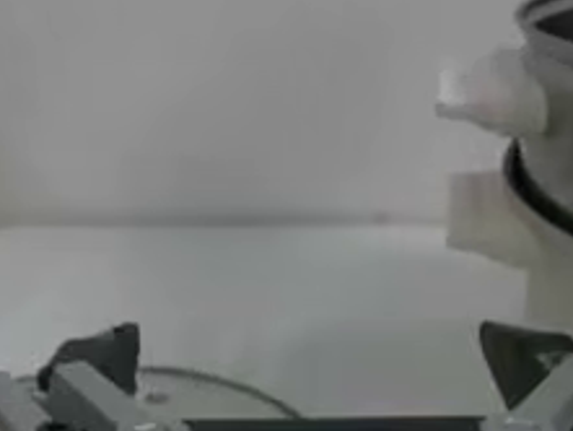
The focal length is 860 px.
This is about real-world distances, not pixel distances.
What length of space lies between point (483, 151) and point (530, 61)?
358 millimetres

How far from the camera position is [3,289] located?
64.5 centimetres

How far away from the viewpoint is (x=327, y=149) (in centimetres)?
71.3

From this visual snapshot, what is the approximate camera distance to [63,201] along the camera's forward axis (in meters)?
0.752

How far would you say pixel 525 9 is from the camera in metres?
0.397

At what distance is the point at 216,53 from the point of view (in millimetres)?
689

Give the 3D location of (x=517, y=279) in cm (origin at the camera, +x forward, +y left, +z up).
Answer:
(62.6, -16.5, -4.4)

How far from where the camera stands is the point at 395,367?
0.527 meters

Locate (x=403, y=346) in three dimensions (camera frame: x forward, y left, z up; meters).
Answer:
(0.549, -0.073, -0.081)

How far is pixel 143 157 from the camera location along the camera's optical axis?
2.394 feet

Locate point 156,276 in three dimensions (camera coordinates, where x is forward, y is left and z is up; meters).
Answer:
(0.653, 0.099, -0.045)

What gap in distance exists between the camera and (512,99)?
34.8 cm

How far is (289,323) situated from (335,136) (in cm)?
19.0

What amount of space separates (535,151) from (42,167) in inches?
19.48

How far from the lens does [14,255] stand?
0.698 metres
